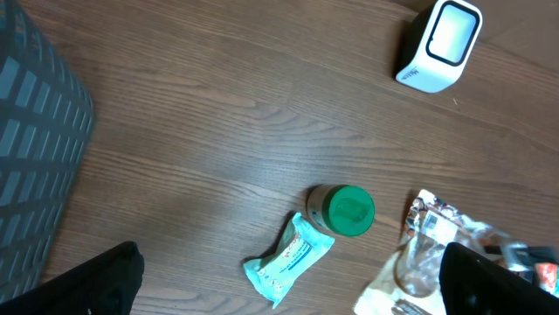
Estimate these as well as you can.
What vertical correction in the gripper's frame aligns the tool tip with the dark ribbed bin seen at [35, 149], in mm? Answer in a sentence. The TCP, moving up or down in the gripper's frame to center on the dark ribbed bin seen at [35, 149], needs to go 28 millimeters down.
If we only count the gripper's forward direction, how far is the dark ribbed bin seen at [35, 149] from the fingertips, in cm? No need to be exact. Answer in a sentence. The forward distance from the fingertips along the gripper's axis to the dark ribbed bin seen at [35, 149] is 15 centimeters.
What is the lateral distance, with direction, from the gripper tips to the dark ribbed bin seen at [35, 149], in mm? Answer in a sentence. The lateral shift required before the jaws line up with the dark ribbed bin seen at [35, 149] is 213 millimeters left.
